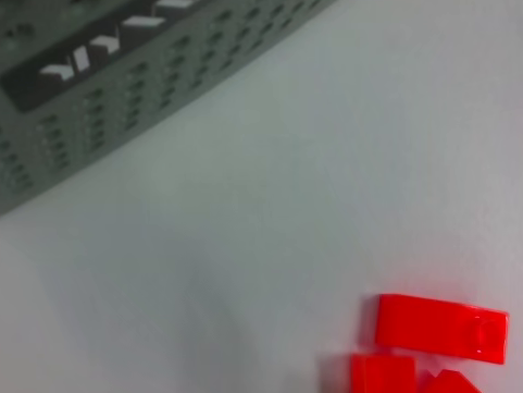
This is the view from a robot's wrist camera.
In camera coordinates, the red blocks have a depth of 19.5cm.
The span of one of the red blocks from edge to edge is 1.5cm.
